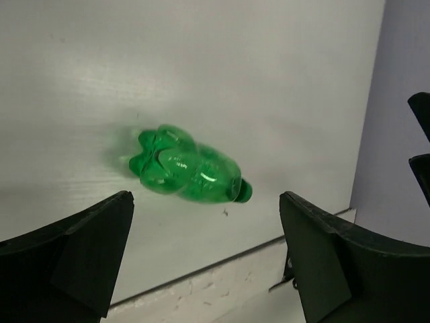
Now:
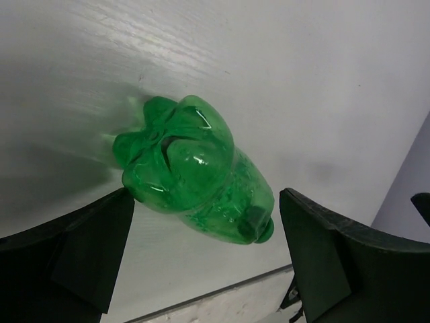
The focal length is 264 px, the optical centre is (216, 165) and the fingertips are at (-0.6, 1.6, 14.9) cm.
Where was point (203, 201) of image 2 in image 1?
[188, 178]
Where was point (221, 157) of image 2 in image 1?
[192, 154]
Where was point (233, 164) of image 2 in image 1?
[198, 154]
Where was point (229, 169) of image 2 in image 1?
[199, 159]
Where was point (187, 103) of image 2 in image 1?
[161, 129]
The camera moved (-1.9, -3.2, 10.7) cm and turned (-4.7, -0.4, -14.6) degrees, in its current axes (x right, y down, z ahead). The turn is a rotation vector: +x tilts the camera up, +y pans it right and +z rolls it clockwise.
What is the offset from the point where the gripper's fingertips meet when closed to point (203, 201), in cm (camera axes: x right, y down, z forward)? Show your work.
Same point in image 1: (188, 178)
Lens distortion: small
Corrected for the turn = (188, 178) rotated by (4.7, 0.4, 14.6) degrees = (190, 149)
Parallax in y = 149 - 201 = -52 px
Pixels from centre = 149 - 165 = -16 px
Depth = (focal length * move down - pixels from centre * move ahead) / parallax = (264 * (-3.2) - (-16) * 10.7) / (-52) = (-844.8 - (-171.2)) / (-52) = -673.6 / (-52) = 13.0 cm
Right of the camera = (x - centre x) * depth / focal length = (203 - 216) * 13.0 / 264 = -0.6 cm
Down from the camera = (y - centre y) * depth / focal length = (201 - 165) * 13.0 / 264 = 1.8 cm
Offset = (right, down, depth) - fingertips = (-0.6, 1.8, 13.0) - (-0.6, 1.6, 14.9) = (0.0, 0.2, -1.9) cm
Between the fingers? maybe
